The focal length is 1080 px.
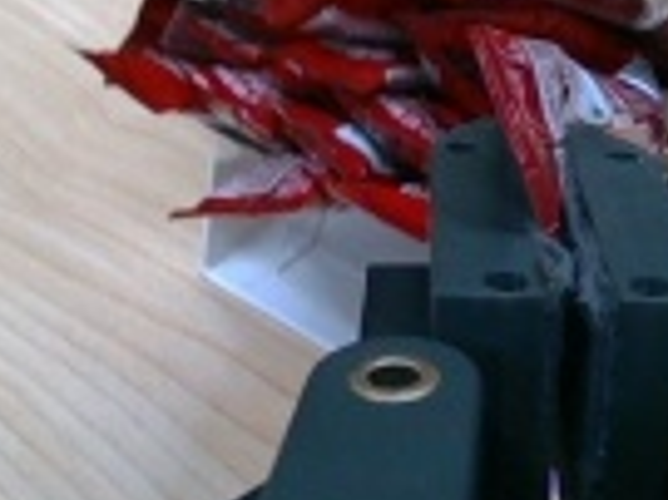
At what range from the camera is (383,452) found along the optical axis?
0.07 m

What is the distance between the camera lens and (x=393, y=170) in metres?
0.21

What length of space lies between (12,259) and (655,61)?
0.689ft

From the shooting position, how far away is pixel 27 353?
30.4 centimetres

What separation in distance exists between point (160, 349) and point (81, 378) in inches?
0.86

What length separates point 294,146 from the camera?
0.22 meters

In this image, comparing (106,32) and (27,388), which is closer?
(27,388)

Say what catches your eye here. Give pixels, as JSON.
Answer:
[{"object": "red packet", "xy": [526, 106]}]

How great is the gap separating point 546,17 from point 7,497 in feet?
0.57

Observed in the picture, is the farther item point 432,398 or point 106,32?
point 106,32

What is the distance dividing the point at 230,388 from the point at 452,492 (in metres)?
0.23

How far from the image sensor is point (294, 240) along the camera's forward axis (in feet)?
1.07

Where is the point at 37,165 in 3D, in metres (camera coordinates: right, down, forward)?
(-0.098, -0.029, 0.368)

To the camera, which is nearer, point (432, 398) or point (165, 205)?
point (432, 398)

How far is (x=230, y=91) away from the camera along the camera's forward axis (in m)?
0.23

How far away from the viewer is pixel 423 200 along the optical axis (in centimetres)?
19.8

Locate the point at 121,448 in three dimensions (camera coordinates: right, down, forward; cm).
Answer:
(-5.2, 4.9, 27.8)

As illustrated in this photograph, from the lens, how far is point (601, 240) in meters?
0.09
